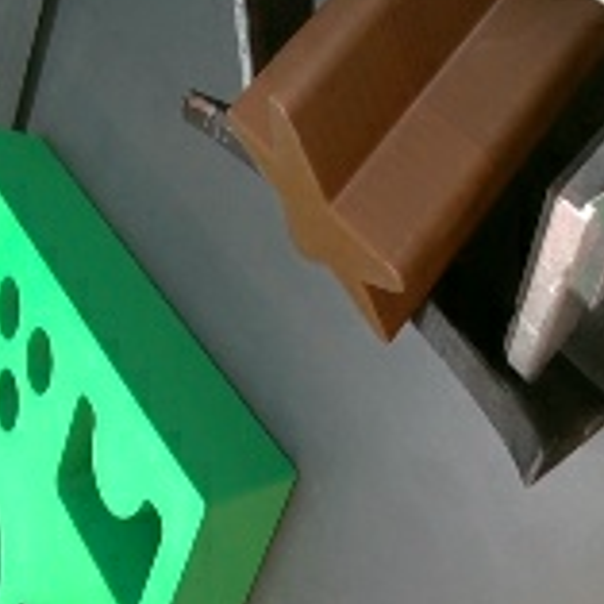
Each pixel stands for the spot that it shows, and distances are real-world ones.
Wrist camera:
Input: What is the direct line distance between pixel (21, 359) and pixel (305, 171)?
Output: 8.2 inches
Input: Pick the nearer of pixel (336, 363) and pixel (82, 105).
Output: pixel (336, 363)
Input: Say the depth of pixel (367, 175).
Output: 4.7 inches
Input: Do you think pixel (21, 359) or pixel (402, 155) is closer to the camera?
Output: pixel (402, 155)
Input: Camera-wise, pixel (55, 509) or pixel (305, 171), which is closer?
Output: pixel (305, 171)
